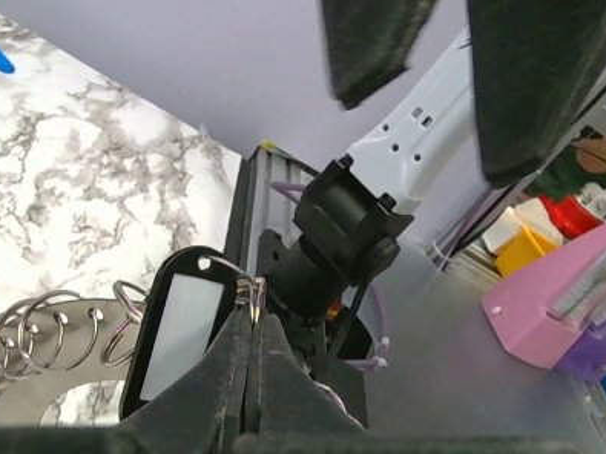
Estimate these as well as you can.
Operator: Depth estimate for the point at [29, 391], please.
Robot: Estimated at 161 mm.
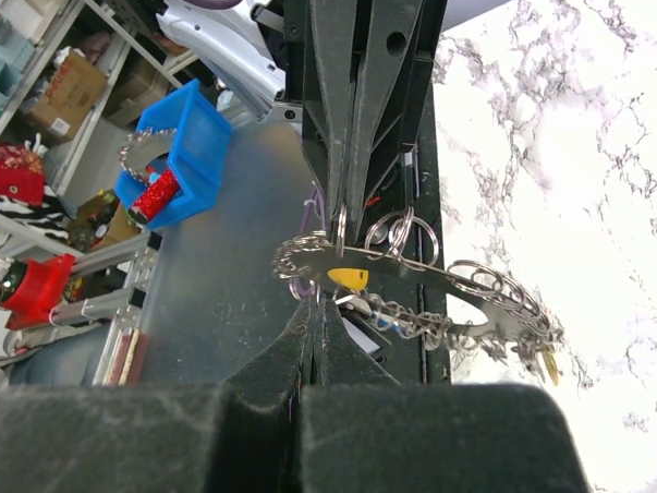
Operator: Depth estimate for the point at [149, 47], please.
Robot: Estimated at 2456 mm.
